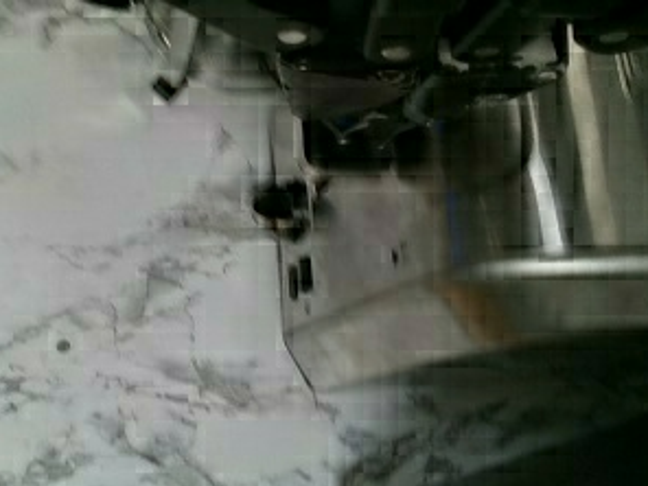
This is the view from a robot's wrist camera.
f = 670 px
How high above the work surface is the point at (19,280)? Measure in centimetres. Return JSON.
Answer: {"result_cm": 0.0}
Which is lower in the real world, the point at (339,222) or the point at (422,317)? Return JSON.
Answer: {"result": "point at (339,222)"}
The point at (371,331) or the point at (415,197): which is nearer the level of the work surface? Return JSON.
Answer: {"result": "point at (371,331)"}
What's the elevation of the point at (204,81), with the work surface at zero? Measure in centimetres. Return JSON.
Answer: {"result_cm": 0.0}
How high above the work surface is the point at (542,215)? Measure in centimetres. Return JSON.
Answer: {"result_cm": 17.8}
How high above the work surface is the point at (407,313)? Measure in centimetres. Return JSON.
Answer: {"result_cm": 13.4}
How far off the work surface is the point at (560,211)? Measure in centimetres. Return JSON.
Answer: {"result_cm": 18.0}
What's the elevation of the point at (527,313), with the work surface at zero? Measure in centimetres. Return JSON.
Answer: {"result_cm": 17.0}
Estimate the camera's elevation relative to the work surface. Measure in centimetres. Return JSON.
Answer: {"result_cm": 32.4}
